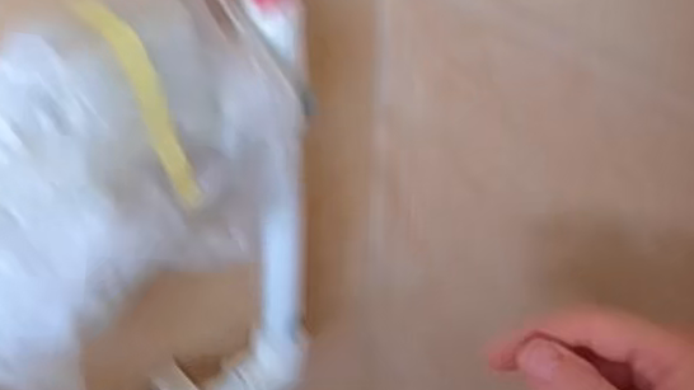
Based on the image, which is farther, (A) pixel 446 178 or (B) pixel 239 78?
(A) pixel 446 178

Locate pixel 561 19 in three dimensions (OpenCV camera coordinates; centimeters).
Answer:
(8.7, -7.1, 35.3)

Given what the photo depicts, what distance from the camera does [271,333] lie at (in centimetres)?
45.8

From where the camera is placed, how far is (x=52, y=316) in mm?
289

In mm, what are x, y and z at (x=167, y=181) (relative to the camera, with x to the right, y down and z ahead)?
(-63, -5, 303)

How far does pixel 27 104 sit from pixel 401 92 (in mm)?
234

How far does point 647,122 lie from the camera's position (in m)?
0.346

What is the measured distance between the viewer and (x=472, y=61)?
409 millimetres

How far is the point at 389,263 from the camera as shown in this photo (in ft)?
1.826

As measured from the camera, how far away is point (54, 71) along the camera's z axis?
0.274 metres

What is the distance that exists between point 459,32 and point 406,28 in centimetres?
4.0

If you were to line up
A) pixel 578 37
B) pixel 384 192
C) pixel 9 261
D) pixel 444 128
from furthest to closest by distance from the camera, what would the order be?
pixel 384 192 → pixel 444 128 → pixel 578 37 → pixel 9 261

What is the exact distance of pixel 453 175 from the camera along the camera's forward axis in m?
0.462

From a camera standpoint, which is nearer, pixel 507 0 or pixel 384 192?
pixel 507 0

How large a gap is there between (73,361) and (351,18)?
241 mm

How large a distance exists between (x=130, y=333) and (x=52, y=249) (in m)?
0.177

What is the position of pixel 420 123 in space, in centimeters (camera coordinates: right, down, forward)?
(3.9, -3.8, 46.5)

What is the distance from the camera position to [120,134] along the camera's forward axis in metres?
0.283

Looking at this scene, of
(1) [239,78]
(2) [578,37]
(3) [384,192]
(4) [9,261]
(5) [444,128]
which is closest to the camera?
(4) [9,261]

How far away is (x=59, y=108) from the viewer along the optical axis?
27.5 cm

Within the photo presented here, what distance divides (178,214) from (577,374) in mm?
148

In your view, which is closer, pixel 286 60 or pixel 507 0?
pixel 286 60

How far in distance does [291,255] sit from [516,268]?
11.9 centimetres
